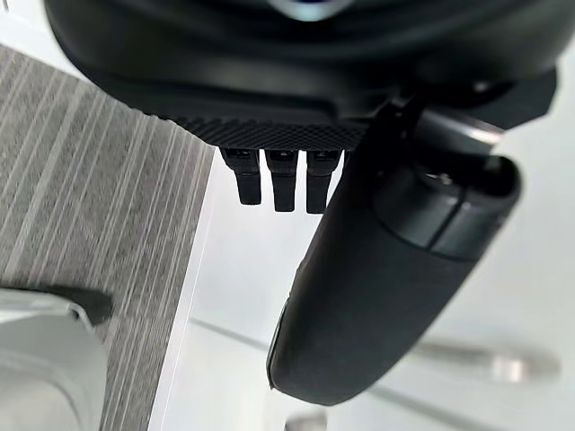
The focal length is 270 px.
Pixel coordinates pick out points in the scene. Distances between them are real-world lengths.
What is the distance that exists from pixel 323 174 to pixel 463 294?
9.7cm

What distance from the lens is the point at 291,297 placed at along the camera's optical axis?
7.5cm

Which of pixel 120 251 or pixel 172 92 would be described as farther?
pixel 120 251

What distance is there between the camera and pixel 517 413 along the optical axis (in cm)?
11.1

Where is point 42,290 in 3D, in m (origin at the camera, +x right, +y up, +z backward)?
(-0.449, -0.109, -0.459)

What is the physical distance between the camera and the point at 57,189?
490 millimetres

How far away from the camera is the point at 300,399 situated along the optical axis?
0.085 metres

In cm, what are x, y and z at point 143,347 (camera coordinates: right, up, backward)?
(-31.6, -24.1, -53.7)

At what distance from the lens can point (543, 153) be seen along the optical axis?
13.0cm

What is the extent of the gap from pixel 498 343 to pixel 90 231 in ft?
2.066

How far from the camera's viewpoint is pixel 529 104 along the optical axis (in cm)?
4.5

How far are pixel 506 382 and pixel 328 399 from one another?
0.090 metres

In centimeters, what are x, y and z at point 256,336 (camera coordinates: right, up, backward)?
(-4.8, -11.8, -29.1)

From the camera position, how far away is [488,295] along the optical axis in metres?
0.132

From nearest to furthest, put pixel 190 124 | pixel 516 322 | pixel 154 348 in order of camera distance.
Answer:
pixel 190 124
pixel 516 322
pixel 154 348

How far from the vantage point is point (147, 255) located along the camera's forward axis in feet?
1.849

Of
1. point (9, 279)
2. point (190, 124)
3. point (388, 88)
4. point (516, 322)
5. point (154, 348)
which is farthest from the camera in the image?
point (154, 348)

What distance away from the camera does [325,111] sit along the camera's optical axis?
0.053 metres

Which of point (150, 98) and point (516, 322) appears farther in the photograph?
point (516, 322)

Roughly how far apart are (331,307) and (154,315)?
0.607 meters

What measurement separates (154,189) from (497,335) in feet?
2.087

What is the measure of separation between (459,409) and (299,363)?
0.353ft
